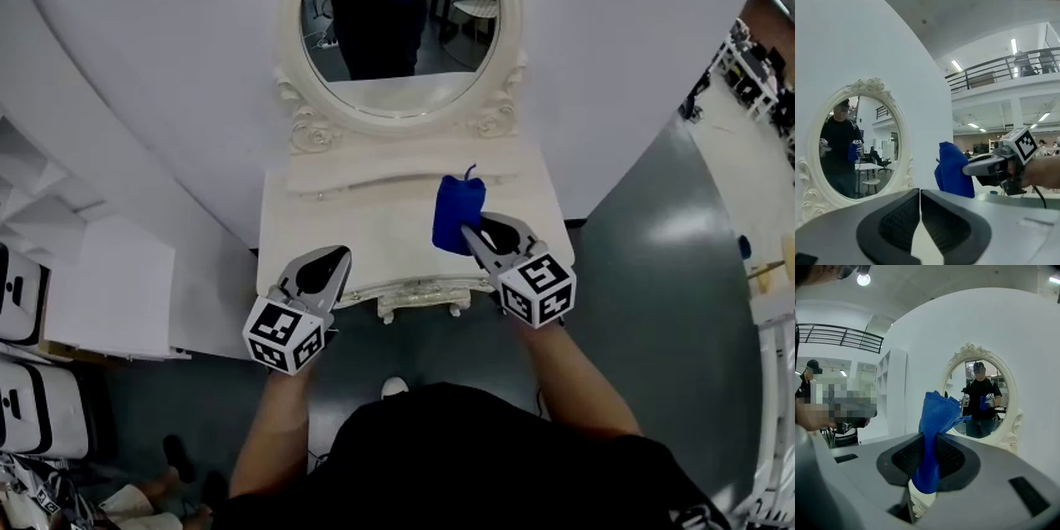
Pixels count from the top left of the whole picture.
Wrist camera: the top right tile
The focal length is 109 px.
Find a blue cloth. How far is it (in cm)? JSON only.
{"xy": [954, 170], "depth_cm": 24.4}
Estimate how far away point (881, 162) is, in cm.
64.4
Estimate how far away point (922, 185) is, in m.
0.82
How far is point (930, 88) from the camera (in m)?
1.04
